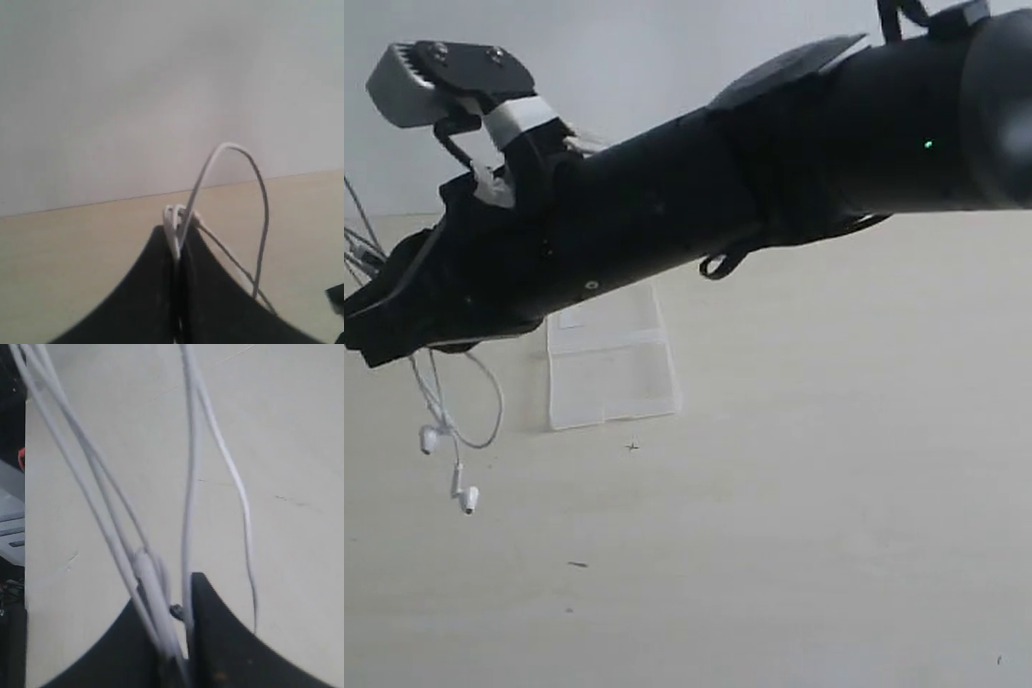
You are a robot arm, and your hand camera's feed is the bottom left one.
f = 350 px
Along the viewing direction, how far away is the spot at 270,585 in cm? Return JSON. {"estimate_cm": 35.6}
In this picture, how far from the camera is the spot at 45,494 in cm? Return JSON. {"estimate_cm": 59.8}
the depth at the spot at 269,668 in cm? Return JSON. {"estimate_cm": 6.7}
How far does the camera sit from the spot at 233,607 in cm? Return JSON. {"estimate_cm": 35.7}
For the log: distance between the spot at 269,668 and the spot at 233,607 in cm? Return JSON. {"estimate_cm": 29.9}
